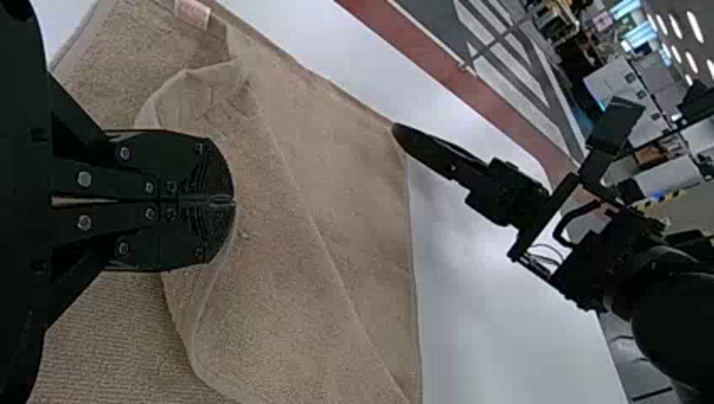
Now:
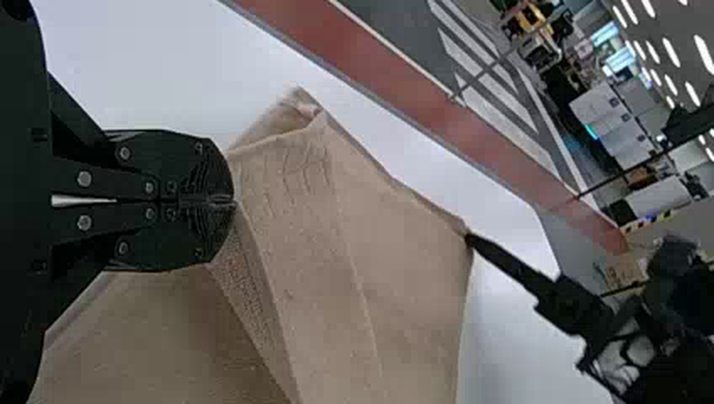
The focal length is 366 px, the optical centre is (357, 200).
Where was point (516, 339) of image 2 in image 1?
[517, 277]
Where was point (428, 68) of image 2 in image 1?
[440, 35]
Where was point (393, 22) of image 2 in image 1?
out of view
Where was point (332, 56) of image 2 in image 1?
hidden
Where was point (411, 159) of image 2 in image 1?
[423, 99]
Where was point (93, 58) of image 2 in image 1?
out of view
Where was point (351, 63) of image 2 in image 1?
hidden
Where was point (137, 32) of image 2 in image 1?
out of view
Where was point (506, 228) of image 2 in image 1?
hidden
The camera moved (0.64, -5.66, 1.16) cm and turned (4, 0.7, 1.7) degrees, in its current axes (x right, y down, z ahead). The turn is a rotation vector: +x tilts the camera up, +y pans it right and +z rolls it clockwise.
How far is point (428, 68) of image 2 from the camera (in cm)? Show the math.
In image 1: (440, 35)
Lens distortion: small
With the camera's turn undone = (440, 35) rotated by (-4, -0.7, -1.7) degrees = (429, 63)
Shift in y = 63 - 68 = -5 px, too small to triangulate
Depth by eye ≈ 362.6 cm
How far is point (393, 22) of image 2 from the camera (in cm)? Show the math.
In image 1: out of view, so can't triangulate
Depth by eye ≈ 363.3 cm
